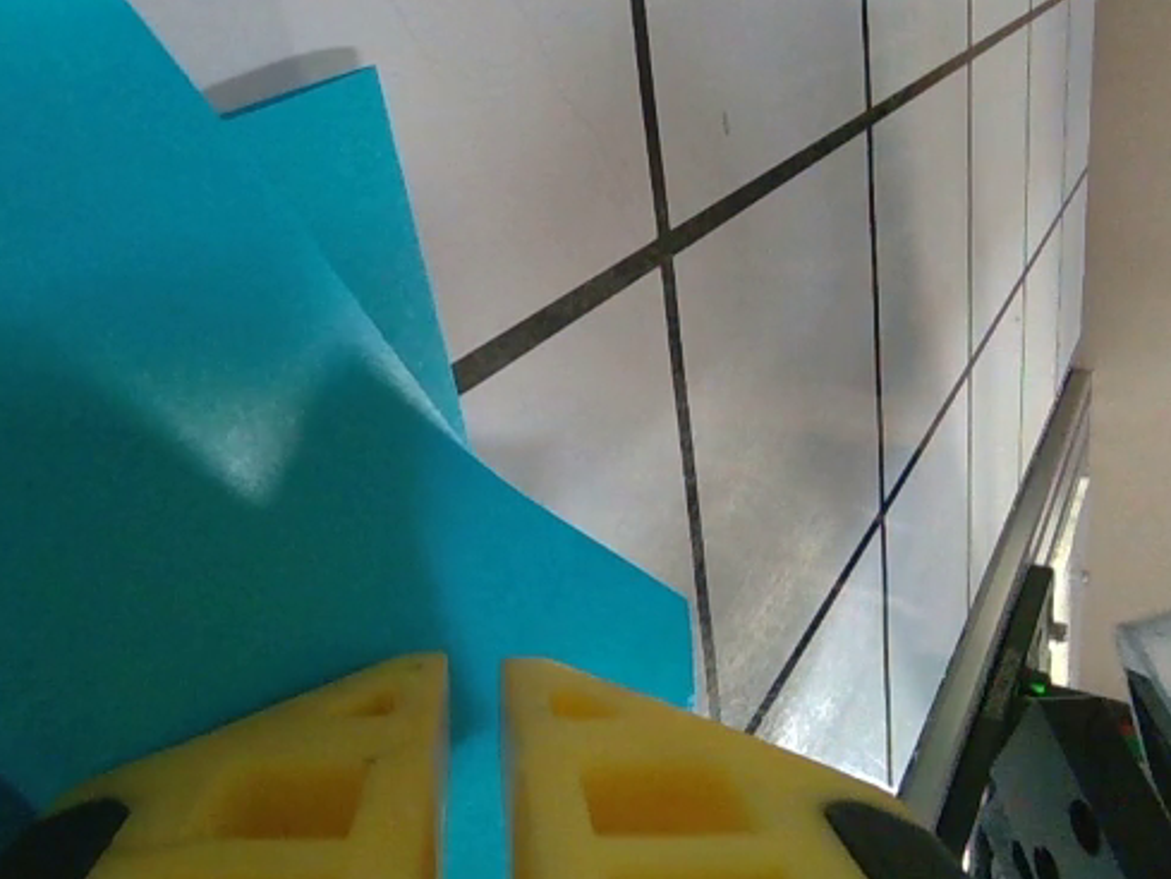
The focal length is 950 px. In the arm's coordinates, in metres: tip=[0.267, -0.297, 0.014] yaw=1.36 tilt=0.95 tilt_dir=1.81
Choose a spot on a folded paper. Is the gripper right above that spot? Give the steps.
Folded paper: at (123, 401)
Where the gripper would land: (392, 675)
Gap right in the image ≈ -0.034 m
Gap up in the image ≈ 0.034 m
Image right, in the arm's axes = (cos(yaw), sin(yaw)) = (cos(1.36), sin(1.36)) = (0.209, 0.978)
Image up, in the arm's axes = (-sin(yaw), cos(yaw)) = (-0.978, 0.209)
Move = gap right × image right + gap up × image up = -0.034 × (0.209, 0.978) + 0.034 × (-0.978, 0.209) = (-0.040, -0.026) m
New position = tip + move = (0.267, -0.297) + (-0.040, -0.026) = (0.227, -0.323) m
Distance to move = √((-0.040)² + (-0.026)²) = 0.048 m
Lined up (within 0.02 m)? 0.048 ≥ 0.02, so no
